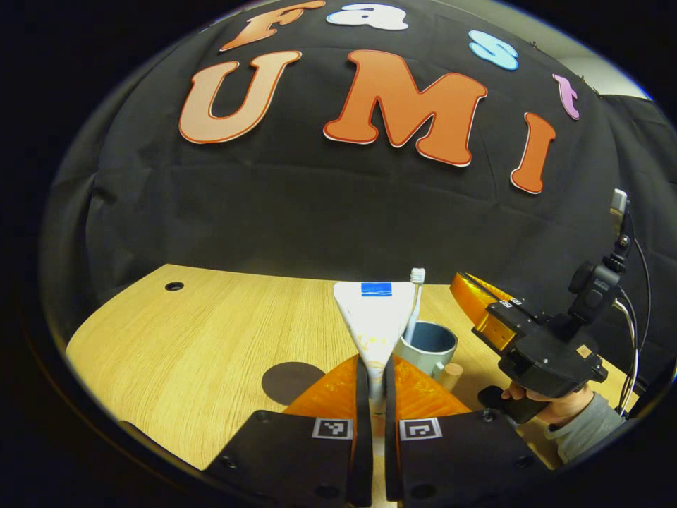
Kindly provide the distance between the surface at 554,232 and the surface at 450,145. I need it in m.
0.576 m.

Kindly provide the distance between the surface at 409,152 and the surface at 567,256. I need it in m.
0.873 m.

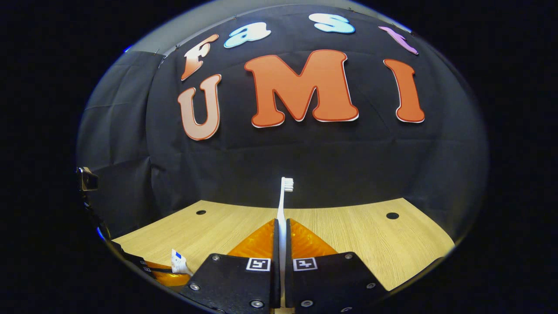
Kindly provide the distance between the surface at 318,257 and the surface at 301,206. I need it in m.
0.512 m.

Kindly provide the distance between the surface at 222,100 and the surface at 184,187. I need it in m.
0.507 m.

